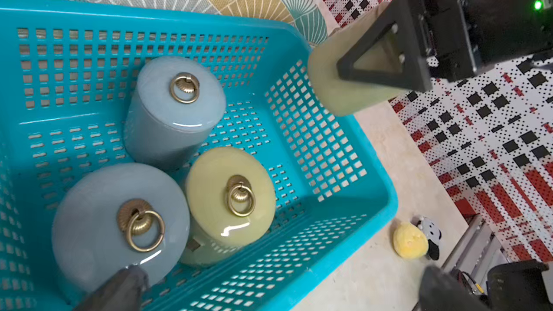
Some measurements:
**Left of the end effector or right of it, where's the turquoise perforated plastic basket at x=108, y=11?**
Left

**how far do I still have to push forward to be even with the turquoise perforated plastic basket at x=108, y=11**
0.192 meters

